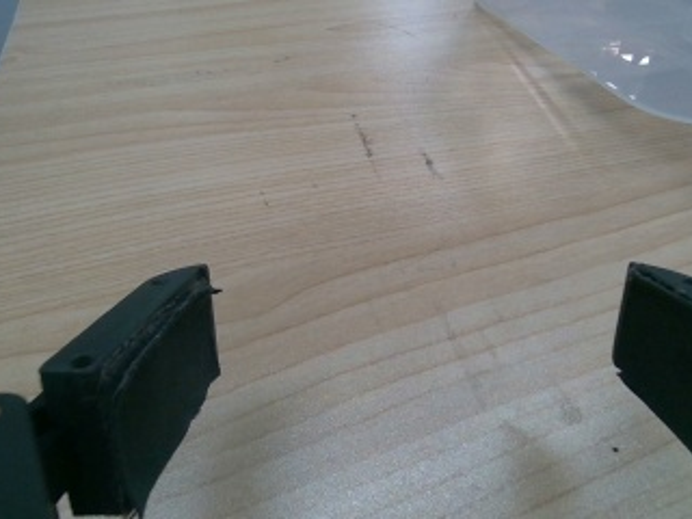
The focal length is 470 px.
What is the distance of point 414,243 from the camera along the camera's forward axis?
0.17 metres

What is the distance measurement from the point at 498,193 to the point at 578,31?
0.16m

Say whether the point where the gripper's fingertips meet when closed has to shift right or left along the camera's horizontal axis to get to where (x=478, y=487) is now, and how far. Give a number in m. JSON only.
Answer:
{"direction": "right", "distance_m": 0.021}

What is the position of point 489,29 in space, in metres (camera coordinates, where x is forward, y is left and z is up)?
(0.283, -0.088, 0.141)

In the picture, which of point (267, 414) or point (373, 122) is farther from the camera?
point (373, 122)

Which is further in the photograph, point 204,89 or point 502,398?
point 204,89

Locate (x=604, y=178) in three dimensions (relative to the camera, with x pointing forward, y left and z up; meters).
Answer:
(0.196, -0.110, 0.035)

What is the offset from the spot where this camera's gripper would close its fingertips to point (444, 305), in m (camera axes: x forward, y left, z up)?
(0.044, -0.019, -0.008)

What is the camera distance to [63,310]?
0.517ft

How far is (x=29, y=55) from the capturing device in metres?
0.26

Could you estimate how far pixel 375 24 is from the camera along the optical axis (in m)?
0.29

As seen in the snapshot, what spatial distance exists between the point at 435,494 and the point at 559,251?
98 millimetres

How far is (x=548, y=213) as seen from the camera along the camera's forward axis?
18.3 cm

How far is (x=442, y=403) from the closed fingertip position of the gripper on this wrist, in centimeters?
4.3

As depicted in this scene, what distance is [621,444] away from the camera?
0.416 ft

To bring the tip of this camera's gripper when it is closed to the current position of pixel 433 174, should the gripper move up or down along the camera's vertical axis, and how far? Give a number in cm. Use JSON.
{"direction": "up", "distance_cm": 4.4}

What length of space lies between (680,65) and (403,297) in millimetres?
224

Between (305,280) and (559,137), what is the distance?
13.9cm

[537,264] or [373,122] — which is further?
[373,122]

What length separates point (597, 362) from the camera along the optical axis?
14.2 cm

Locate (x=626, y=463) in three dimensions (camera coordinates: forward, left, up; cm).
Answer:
(12.3, -7.6, -5.5)

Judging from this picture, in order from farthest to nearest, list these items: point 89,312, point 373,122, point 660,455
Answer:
point 373,122 → point 89,312 → point 660,455

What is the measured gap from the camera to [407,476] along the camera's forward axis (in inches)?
4.84

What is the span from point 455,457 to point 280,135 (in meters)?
0.15

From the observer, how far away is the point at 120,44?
0.27 m

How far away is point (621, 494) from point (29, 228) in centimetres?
21.4

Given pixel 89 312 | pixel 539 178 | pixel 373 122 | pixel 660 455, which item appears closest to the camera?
pixel 660 455
